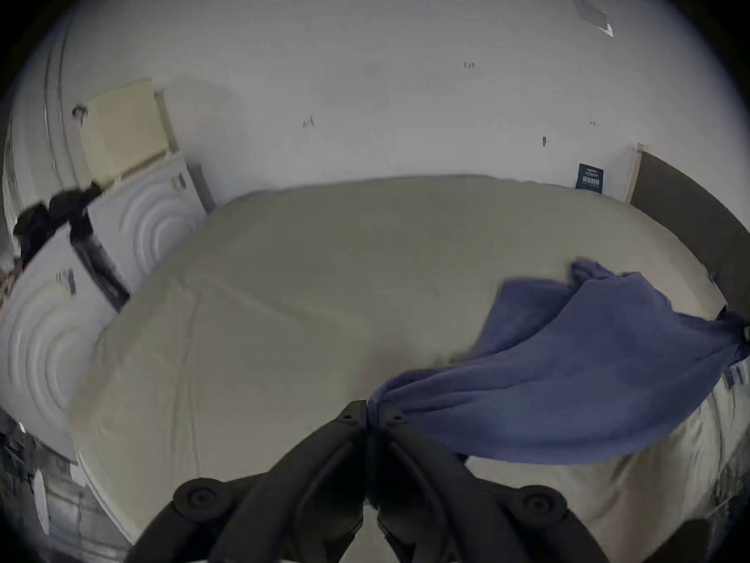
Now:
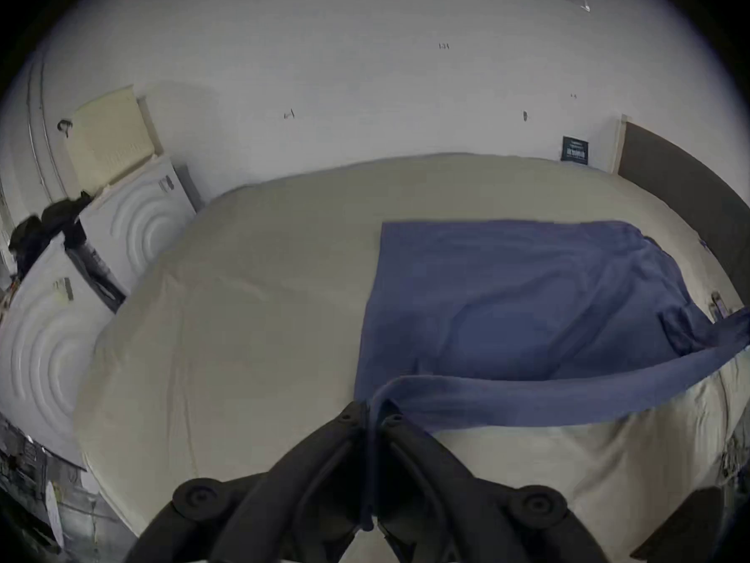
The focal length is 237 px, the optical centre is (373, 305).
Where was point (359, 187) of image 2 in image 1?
[376, 205]
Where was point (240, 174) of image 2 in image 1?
[254, 179]
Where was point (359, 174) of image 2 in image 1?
[376, 190]
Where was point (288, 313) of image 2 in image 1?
[301, 338]
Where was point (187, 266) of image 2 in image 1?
[195, 272]
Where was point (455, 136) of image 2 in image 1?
[473, 157]
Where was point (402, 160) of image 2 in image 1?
[420, 179]
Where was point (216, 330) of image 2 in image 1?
[224, 348]
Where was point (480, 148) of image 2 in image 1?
[497, 171]
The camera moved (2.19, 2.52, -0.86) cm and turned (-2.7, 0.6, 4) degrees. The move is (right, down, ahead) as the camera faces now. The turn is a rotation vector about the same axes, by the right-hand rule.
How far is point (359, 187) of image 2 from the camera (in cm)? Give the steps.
In image 1: (376, 205)
Lens distortion: too large to triangulate
Depth ≈ 58.9 cm
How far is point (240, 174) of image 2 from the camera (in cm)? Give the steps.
In image 1: (254, 179)
Lens distortion: too large to triangulate
Depth ≈ 90.6 cm
